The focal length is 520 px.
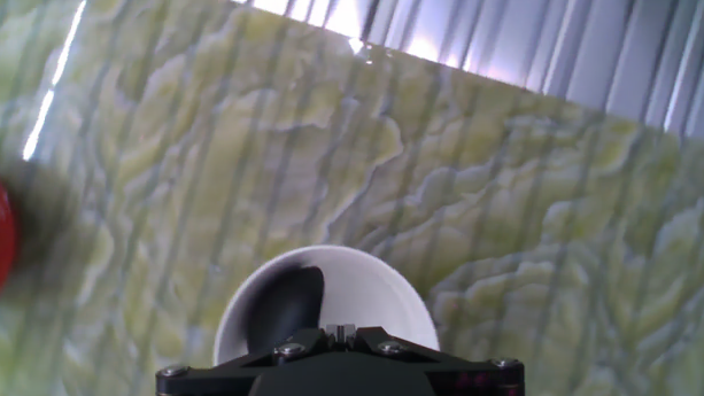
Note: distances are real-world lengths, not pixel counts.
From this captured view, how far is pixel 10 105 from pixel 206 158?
208 millimetres

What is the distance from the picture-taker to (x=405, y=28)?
0.505m

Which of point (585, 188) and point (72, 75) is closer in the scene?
point (585, 188)

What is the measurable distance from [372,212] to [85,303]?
295 millimetres

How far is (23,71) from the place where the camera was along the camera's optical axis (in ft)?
1.720

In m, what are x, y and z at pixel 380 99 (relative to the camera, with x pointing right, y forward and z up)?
(0.028, 0.503, 0.096)

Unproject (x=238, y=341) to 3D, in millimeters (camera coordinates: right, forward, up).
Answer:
(-97, 443, -122)

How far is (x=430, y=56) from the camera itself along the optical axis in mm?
502

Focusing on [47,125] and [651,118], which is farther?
[47,125]

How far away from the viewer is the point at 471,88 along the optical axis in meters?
0.498

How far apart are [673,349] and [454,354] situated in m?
0.199

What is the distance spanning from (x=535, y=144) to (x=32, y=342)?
0.526 metres

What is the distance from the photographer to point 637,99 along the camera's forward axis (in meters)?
0.489

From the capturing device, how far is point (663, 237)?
483mm

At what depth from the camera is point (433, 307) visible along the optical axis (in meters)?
0.492

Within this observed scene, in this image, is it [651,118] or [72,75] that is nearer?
[651,118]

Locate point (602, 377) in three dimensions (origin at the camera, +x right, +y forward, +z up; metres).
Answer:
(0.230, 0.481, -0.164)

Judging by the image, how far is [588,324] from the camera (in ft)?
1.586

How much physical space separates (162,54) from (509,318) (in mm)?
423

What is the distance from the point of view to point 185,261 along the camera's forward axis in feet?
1.669

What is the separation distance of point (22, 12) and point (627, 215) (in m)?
0.627
